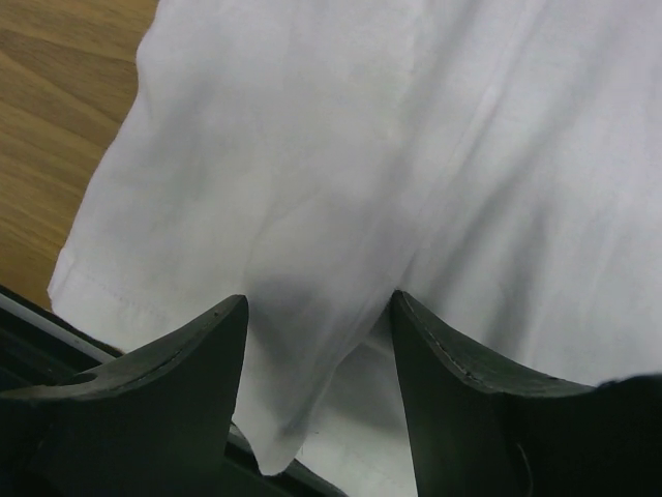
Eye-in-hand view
1. What is the projected distance from the fingertips to the white cloth seen at [313, 157] along the approach direction (inches)? Reply in plain English.
I'd say 1.4 in.
